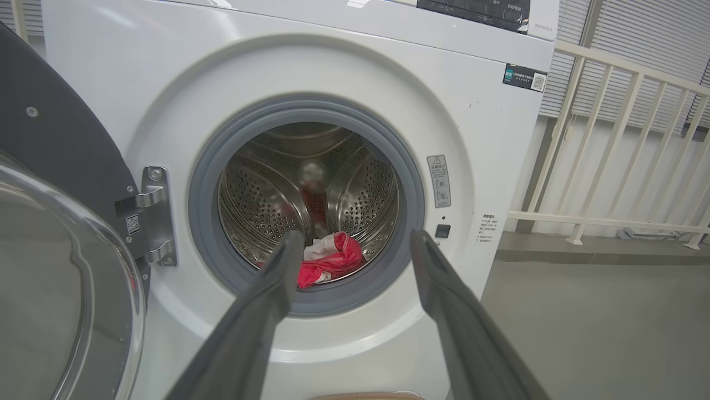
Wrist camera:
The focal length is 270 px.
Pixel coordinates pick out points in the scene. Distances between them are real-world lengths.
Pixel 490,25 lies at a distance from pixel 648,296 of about 1.686m.
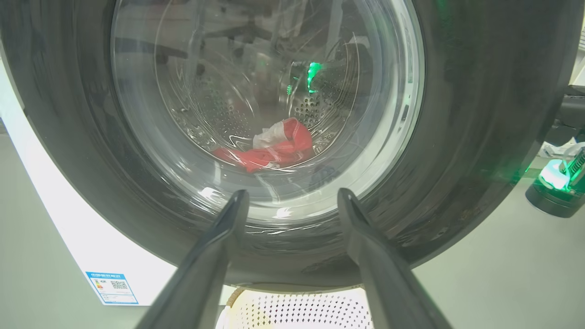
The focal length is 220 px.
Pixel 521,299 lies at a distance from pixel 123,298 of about 1.112m.
